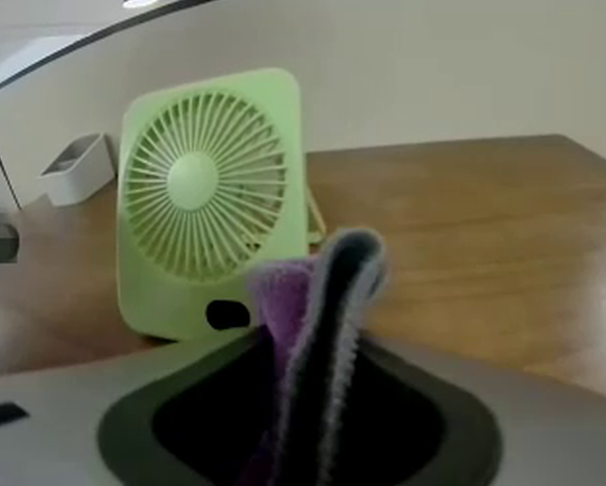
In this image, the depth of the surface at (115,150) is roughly 19.5 inches.
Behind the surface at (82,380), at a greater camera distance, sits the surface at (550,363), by 2.7 inches.
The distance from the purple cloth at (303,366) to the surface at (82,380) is 2.3 inches.
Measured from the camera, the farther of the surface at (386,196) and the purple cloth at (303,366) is the surface at (386,196).
